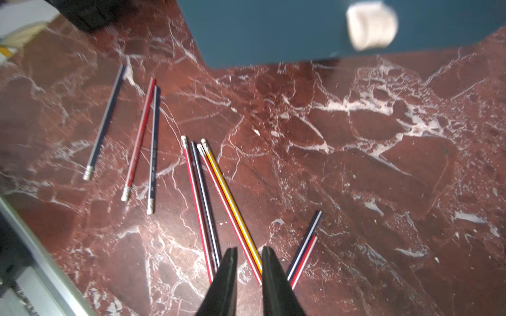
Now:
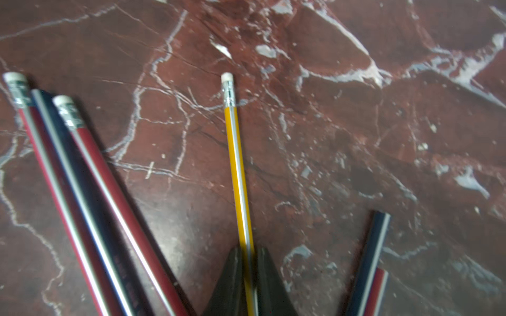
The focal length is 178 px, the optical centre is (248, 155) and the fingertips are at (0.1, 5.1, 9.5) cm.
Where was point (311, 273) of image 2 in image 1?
[282, 231]
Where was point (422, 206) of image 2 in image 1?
[343, 213]
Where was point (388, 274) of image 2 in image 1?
[317, 238]
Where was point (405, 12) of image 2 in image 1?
[345, 119]
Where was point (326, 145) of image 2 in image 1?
[297, 177]
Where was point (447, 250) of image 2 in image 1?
[355, 237]
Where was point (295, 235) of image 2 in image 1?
[277, 213]
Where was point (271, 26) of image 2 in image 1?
[278, 123]
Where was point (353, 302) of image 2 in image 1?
[299, 248]
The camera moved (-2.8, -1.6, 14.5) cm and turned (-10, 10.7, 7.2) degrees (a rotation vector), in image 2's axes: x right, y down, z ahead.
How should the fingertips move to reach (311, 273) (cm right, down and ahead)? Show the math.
Match in image 1: (282, 231)
Lens distortion: small
Corrected for the turn = (282, 231) rotated by (10, -10.7, -7.2) degrees = (254, 193)
Disparity in y = 193 - 273 = -80 px
Pixels from centre = 193 - 155 = 38 px
Depth = (focal length * move down - pixels from centre * move ahead) / disparity = (178 * (-1.6) - 38 * 14.5) / (-80) = (-284.8 - 551) / (-80) = -835.8 / (-80) = 10.4 cm
Right of the camera: about 3.7 cm
Down from the camera: about 6.4 cm
Offset = (right, down, depth) - fingertips = (3.7, 6.4, 10.4) - (0.1, 5.1, 9.5) = (3.6, 1.3, 0.9) cm
Between the fingers? maybe
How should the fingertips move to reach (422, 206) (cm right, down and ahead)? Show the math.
Match in image 1: (343, 213)
Lens distortion: small
Corrected for the turn = (343, 213) rotated by (10, -10.7, -7.2) degrees = (305, 168)
Disparity in x = 305 - 422 = -117 px
Pixels from centre = 305 - 248 = 57 px
Depth = (focal length * move right - pixels from centre * move ahead) / disparity = (178 * (-2.8) - 57 * 14.5) / (-117) = (-498.4 - 826.5) / (-117) = -1324.9 / (-117) = 11.3 cm
Right of the camera: about 11.1 cm
Down from the camera: about 3.0 cm
Offset = (right, down, depth) - fingertips = (11.1, 3.0, 11.3) - (0.1, 5.1, 9.5) = (11.0, -2.1, 1.8) cm
Between the fingers? no
